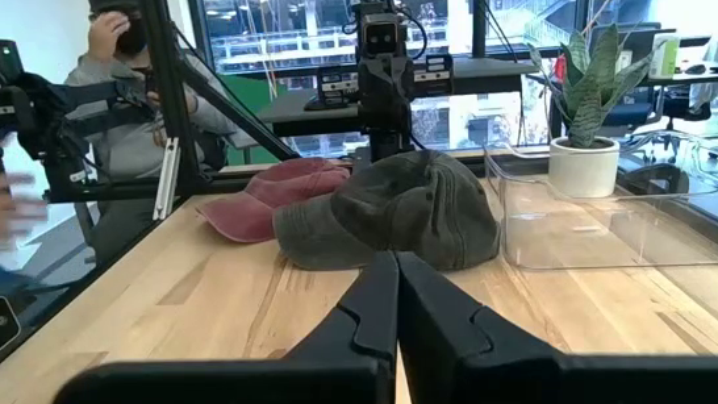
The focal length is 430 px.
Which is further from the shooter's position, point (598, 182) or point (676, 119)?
point (676, 119)

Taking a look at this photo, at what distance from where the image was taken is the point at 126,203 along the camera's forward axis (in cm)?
79.7

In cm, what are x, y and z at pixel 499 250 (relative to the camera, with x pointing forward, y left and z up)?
(50.2, -16.5, -5.7)

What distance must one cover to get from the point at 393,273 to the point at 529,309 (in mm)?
349

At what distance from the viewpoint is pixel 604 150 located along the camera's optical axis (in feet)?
2.002

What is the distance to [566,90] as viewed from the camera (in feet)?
2.000

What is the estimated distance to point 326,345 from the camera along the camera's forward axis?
6.1 centimetres

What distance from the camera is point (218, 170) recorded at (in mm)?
843

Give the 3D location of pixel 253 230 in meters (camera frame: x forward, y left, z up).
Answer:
(0.579, 0.143, -0.039)

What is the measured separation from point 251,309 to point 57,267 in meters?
0.299

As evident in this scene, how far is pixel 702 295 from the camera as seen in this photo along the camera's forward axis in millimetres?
392

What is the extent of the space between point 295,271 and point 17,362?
0.267 meters

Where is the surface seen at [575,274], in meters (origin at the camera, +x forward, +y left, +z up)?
(0.443, -0.225, -0.075)

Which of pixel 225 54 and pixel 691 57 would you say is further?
pixel 225 54

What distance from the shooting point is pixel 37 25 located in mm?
2241

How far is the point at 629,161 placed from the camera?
2.163 ft

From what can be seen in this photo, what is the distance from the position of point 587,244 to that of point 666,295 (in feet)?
0.285

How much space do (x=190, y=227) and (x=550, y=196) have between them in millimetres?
550

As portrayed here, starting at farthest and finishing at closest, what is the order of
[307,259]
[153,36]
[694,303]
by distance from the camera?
[153,36] → [307,259] → [694,303]

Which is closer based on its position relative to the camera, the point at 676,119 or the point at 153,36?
the point at 153,36

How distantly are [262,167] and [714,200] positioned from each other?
2.325ft

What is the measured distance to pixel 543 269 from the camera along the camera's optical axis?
0.459 metres

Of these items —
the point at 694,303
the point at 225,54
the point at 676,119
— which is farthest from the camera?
the point at 225,54
